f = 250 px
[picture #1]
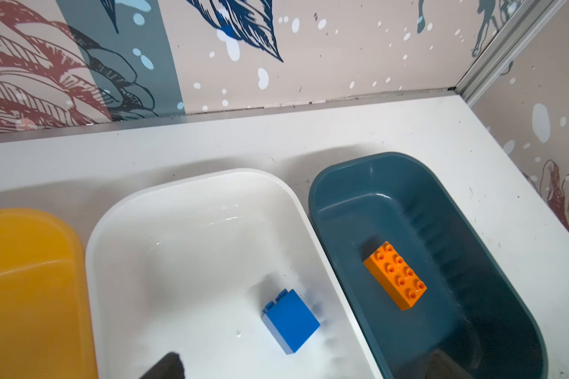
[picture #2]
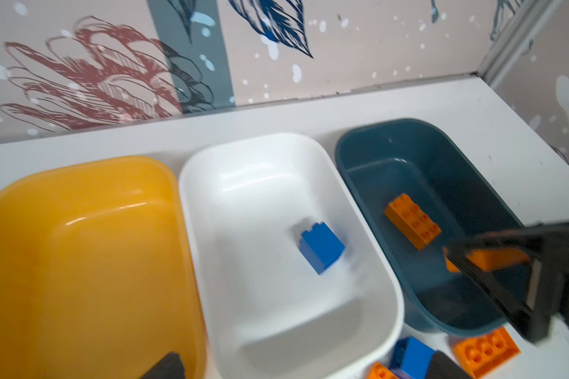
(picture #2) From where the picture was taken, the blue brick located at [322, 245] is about two hundred seventy-one millimetres away.
